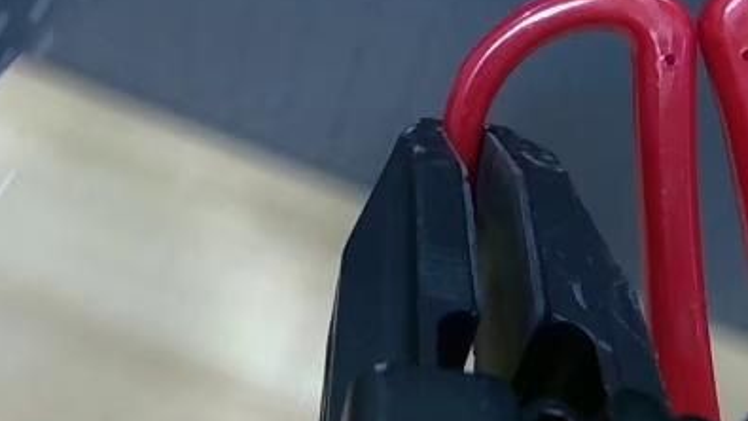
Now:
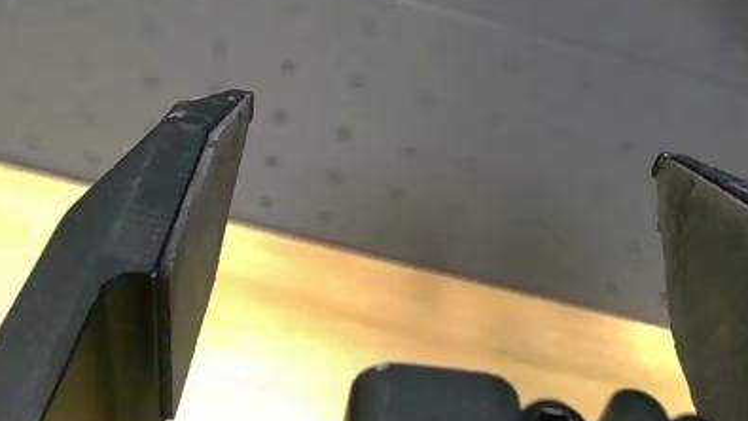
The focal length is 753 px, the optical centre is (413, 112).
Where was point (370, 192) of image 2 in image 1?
hidden
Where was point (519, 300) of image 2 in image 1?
hidden
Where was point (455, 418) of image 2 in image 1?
on the gripper
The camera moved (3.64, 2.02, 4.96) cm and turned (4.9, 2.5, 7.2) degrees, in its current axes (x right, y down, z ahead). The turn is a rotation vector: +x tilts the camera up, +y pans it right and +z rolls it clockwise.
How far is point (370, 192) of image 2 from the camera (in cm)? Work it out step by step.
Match in image 1: hidden, so can't triangulate
Estimated depth ≈ 28.2 cm
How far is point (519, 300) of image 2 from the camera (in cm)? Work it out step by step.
Match in image 1: hidden, so can't triangulate
Estimated depth ≈ 29.4 cm
